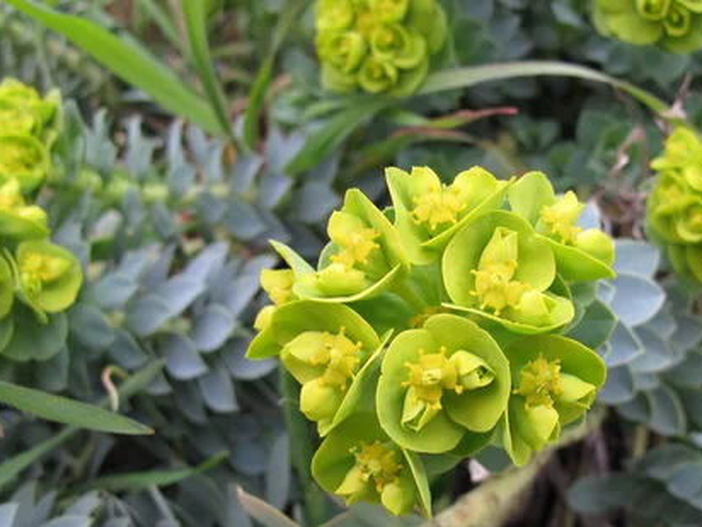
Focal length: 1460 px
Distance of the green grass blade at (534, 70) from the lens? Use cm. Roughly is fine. 50 centimeters
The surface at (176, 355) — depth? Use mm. 484 millimeters
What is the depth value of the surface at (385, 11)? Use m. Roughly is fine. 0.50 meters
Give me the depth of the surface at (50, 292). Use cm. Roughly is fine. 45 centimeters
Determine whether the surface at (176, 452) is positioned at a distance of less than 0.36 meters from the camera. nope
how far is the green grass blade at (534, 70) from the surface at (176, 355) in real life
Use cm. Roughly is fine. 16 centimeters
